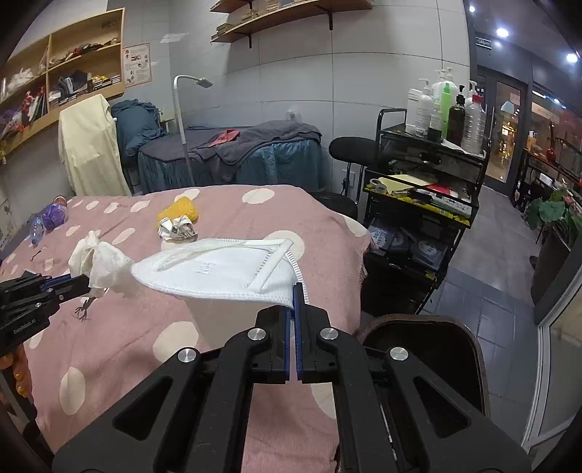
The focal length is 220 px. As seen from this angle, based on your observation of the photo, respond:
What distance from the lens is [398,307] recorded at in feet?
2.838

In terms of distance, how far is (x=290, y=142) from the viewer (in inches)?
38.35

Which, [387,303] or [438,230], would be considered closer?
[438,230]

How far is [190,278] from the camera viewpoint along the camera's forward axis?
0.347 feet

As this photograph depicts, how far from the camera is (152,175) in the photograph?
4.918 ft

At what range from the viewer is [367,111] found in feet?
3.281

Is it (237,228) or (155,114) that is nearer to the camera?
(237,228)

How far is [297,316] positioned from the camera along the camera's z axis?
0.094m

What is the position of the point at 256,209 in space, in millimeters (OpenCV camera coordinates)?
(-65, -49, 409)

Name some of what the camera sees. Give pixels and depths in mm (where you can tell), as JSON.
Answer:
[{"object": "black trolley", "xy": [422, 204], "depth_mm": 495}, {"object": "purple plastic bottle", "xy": [51, 218]}, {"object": "dark round bin", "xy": [422, 349], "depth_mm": 296}, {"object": "mask", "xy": [226, 271], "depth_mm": 112}, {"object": "tissue", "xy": [102, 262], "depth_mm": 126}, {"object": "black stool", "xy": [353, 149], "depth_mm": 973}]

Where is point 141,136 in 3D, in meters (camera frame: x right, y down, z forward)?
(-1.496, -0.978, 1.697)

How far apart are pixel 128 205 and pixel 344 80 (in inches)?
45.99

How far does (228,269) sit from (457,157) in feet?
2.112

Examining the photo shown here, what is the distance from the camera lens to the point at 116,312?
9.30 inches

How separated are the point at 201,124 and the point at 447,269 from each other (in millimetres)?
2581

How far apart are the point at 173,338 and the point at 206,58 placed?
233.3cm

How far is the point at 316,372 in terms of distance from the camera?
6.5cm

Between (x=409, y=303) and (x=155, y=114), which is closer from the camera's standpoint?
(x=409, y=303)
